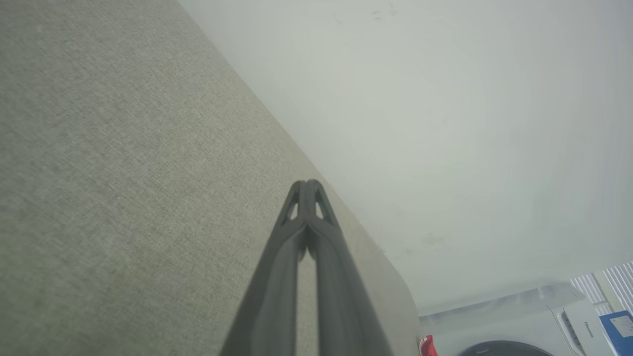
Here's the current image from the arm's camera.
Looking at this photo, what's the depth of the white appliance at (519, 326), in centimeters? Approximately 88.1 centimeters.
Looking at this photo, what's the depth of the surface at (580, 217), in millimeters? About 737 millimeters.
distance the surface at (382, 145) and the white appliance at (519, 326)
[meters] That's roughly 0.920 meters.
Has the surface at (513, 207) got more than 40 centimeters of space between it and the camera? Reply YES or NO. YES
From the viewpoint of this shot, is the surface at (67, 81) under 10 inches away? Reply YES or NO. YES
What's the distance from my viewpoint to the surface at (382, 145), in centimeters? Roughly 64.9 centimeters from the viewpoint.
